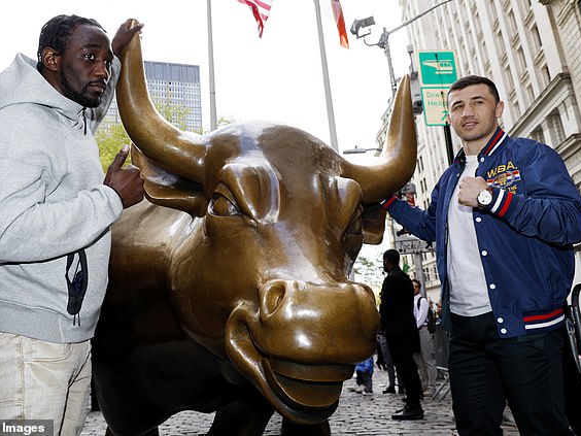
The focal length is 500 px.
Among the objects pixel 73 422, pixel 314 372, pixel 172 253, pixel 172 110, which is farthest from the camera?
pixel 172 110

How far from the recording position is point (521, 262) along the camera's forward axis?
292 cm

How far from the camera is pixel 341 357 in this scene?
1.75m

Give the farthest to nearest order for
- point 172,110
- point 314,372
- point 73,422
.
point 172,110, point 73,422, point 314,372

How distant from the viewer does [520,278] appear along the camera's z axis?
9.32 feet

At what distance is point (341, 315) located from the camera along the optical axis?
1.74 metres

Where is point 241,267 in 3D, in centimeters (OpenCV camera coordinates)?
(-20, 20, 204)

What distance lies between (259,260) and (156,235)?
1.02 meters

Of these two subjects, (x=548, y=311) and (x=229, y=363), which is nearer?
(x=229, y=363)

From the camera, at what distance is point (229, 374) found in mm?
2356

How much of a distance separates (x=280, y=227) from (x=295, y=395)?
66 centimetres

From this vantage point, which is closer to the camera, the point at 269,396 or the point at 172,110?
the point at 269,396

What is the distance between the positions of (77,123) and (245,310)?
1.22m

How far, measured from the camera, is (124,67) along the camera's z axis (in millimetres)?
2500

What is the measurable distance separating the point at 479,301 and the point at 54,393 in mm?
2317

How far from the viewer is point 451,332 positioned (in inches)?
125

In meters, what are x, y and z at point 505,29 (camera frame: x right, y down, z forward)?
(14.49, -12.73, 33.97)

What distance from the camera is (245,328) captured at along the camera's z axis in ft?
6.37

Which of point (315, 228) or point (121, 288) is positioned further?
point (121, 288)

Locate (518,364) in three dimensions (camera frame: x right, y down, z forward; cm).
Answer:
(124, 80, 274)

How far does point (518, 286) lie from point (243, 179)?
5.64 ft

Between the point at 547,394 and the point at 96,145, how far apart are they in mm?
2691

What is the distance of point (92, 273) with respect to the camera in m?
2.07
